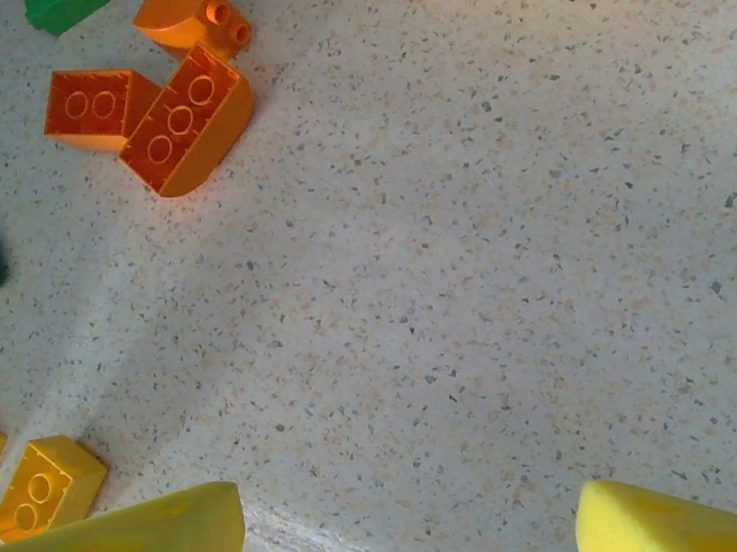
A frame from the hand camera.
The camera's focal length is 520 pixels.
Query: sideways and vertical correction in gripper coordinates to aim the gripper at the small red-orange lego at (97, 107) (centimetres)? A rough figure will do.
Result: left: 14 centimetres, then up: 5 centimetres
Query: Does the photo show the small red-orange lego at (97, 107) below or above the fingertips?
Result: above
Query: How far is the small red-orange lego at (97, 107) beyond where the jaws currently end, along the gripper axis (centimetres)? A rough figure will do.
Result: around 19 centimetres
